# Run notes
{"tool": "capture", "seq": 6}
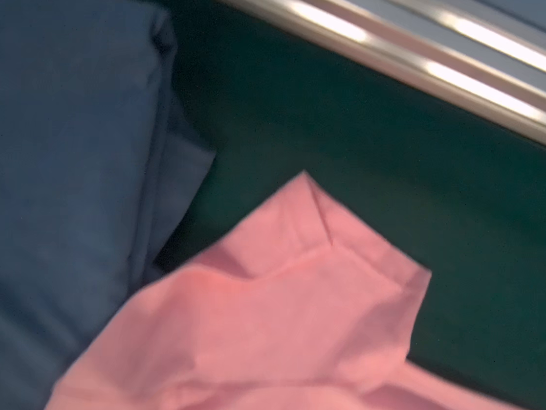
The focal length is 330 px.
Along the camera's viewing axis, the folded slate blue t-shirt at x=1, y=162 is 7 inches out.
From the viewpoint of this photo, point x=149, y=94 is 7 inches away.
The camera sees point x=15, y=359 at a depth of 7 inches.
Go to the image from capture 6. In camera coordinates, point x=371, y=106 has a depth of 10 inches.
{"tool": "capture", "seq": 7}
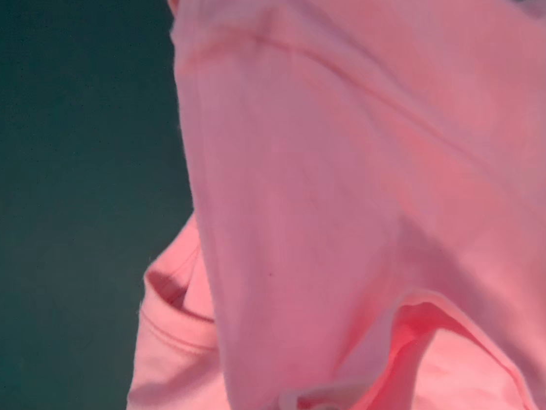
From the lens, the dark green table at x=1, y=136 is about 9 inches away.
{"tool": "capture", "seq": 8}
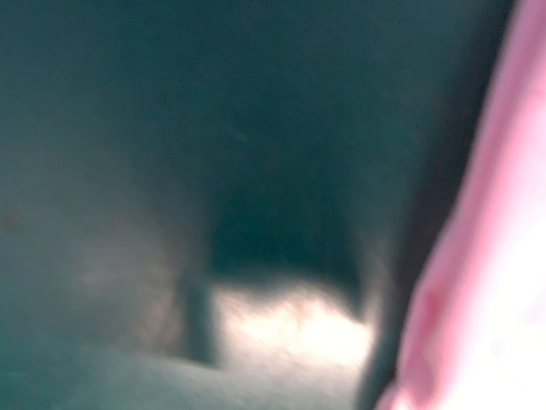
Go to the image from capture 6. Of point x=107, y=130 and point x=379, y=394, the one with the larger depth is point x=379, y=394.
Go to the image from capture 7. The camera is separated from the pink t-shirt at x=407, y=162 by 6 inches.
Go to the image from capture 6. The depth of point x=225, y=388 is 8 inches.
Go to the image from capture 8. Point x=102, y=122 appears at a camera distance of 4 inches.
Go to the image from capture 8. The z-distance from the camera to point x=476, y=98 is 3 inches.
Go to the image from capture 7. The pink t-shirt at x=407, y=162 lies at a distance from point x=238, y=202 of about 3 inches.
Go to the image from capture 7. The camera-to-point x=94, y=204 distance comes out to 8 inches.
